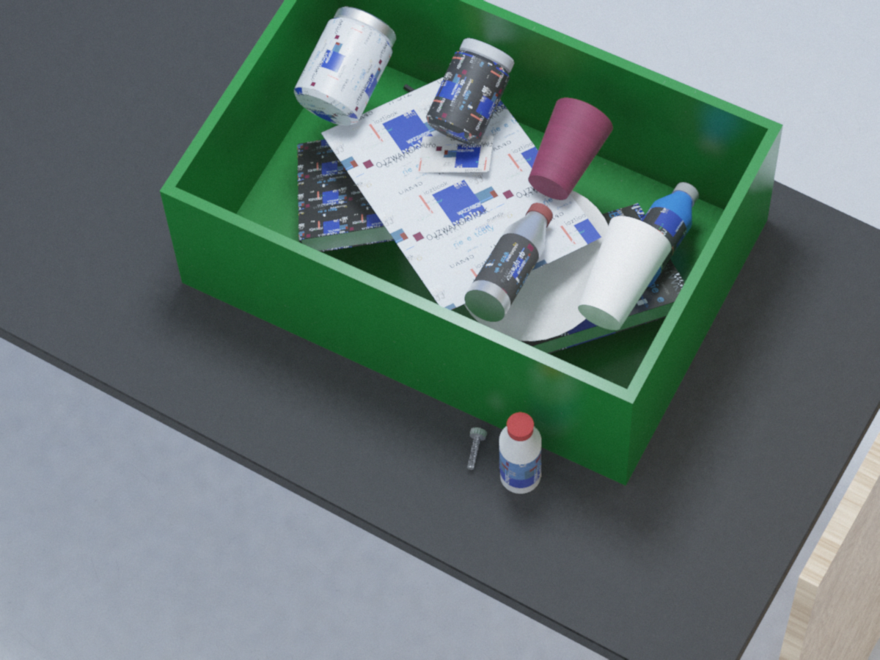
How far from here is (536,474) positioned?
3.04 metres

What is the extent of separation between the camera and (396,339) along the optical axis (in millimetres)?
3037

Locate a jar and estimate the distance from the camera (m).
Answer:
[345, 66], 3.085 m

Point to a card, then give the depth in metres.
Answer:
[455, 155], 3.108 metres

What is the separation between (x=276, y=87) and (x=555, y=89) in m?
0.34

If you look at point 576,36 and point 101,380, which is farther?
point 576,36

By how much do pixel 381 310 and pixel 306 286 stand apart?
0.10 metres

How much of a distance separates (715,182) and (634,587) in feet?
1.70

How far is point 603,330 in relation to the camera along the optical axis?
310.1 cm

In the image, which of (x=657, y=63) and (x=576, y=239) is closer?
(x=576, y=239)

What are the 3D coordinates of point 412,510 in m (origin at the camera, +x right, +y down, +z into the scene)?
(-0.032, 0.210, 3.062)

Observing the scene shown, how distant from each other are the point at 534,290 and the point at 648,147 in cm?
25.2

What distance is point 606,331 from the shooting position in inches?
122.27

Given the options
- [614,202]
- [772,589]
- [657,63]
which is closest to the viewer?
[772,589]

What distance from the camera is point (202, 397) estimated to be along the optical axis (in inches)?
123.50

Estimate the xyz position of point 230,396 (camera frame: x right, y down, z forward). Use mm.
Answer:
(-250, 79, 3136)

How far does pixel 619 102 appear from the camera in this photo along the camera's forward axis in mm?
3141

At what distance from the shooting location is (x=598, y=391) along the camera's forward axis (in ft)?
9.48

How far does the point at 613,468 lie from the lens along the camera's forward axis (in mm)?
3045
